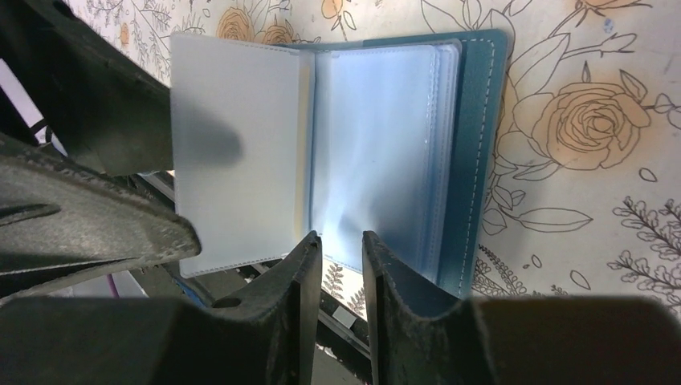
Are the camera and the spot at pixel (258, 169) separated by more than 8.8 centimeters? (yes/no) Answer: yes
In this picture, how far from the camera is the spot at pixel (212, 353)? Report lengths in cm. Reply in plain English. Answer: The camera is separated from the spot at pixel (212, 353) by 4.0 centimeters.
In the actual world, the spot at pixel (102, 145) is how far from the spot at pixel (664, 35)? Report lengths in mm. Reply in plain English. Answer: The real-world distance between the spot at pixel (102, 145) and the spot at pixel (664, 35) is approximately 191 millimeters.
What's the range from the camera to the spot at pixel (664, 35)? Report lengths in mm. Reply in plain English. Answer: From the viewpoint of this photo, the spot at pixel (664, 35) is 89 millimeters away.
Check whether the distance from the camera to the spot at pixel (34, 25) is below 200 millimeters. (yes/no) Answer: yes
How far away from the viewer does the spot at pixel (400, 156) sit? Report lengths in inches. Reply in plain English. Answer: The distance from the camera to the spot at pixel (400, 156) is 5.2 inches.
